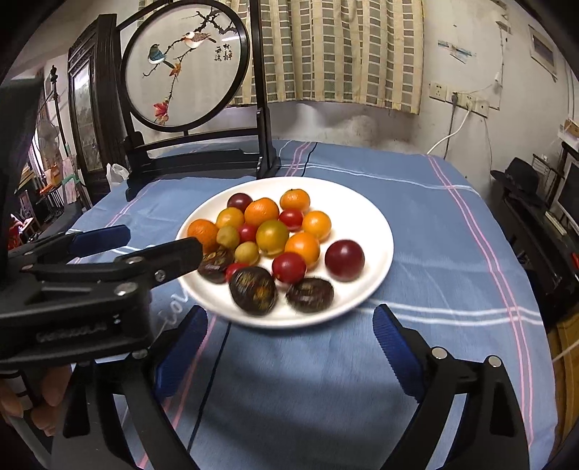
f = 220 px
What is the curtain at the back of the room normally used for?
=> It is normally used to cover a window and block light or give privacy.
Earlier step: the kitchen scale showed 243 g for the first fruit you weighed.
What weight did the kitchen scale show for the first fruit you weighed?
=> The scale showed 243 g for the first fruit.
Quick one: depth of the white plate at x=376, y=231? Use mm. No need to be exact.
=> 255 mm
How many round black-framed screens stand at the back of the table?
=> There is one round black-framed screen.
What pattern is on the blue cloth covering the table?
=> Stripes
